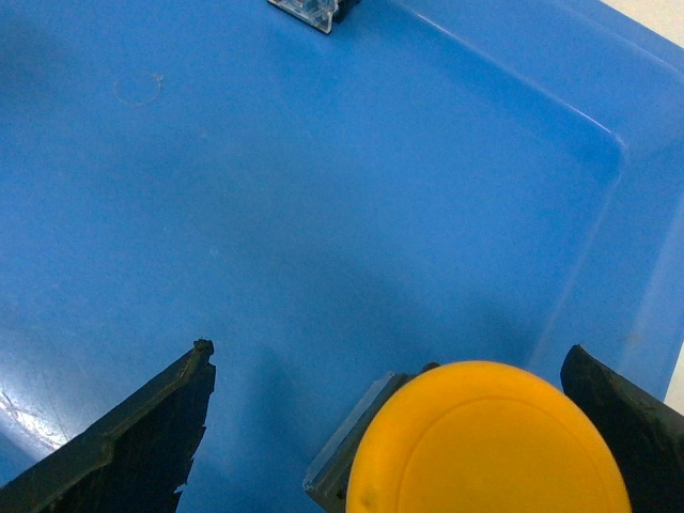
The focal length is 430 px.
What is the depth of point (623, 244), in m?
0.143
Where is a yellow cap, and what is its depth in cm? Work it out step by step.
Position in the image: (492, 447)
Endpoints: (363, 437), (600, 437)
Apparent span = 600 − 363 = 237 px
Actual span ≈ 3.6 cm
Distance from the camera = focal length × actual span / apparent span = 430 × 3.6 / 237 = 6.5 cm
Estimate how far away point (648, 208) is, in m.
0.146
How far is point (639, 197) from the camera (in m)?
0.153
